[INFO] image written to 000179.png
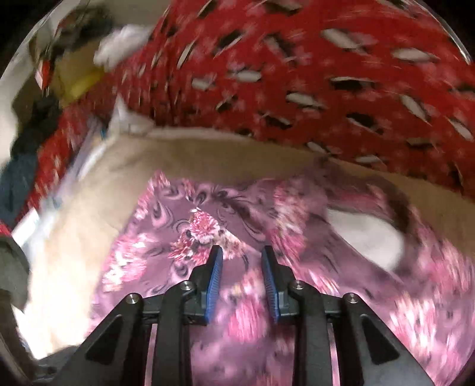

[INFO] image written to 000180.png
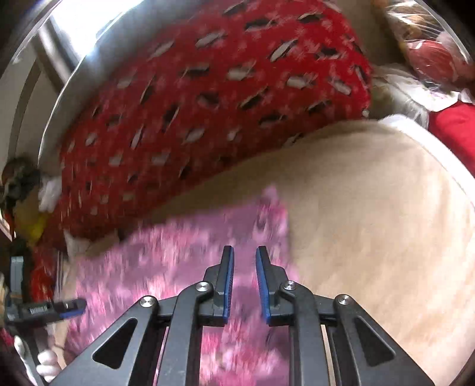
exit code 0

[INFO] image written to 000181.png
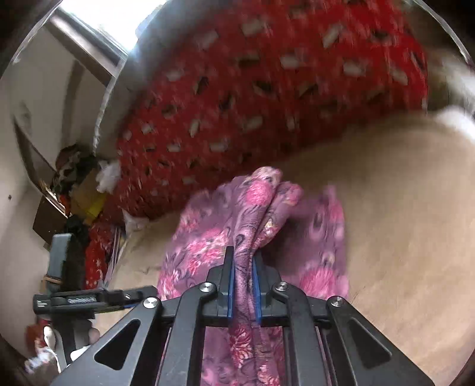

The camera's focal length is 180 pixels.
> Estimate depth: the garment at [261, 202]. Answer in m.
0.134 m
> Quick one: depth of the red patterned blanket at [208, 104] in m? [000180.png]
0.269 m
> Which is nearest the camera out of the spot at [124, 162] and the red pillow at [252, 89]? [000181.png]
the red pillow at [252, 89]
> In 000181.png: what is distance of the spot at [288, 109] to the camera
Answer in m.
0.265 m
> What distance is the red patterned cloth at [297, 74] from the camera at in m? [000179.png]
0.175 m
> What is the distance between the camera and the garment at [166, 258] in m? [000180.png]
0.197 m
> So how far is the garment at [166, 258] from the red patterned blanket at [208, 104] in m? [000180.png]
0.241 m
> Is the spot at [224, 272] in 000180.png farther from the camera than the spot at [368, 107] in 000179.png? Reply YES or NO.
NO
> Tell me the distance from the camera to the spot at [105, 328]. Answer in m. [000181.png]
0.348 m
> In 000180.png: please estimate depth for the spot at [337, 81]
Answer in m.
0.233 m
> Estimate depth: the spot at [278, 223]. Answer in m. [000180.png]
0.167 m
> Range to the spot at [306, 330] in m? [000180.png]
0.050 m
